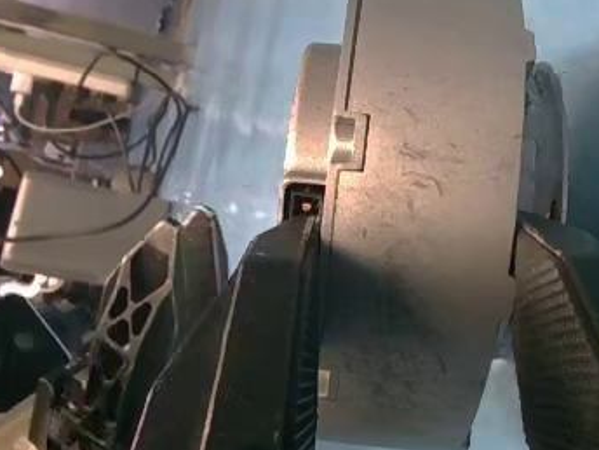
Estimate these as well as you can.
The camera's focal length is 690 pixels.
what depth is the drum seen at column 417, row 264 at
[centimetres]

9.0 cm

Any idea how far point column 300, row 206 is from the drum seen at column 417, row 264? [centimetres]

2.1 cm

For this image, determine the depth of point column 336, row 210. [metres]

0.091 m

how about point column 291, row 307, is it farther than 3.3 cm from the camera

Yes

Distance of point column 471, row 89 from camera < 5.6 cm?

No

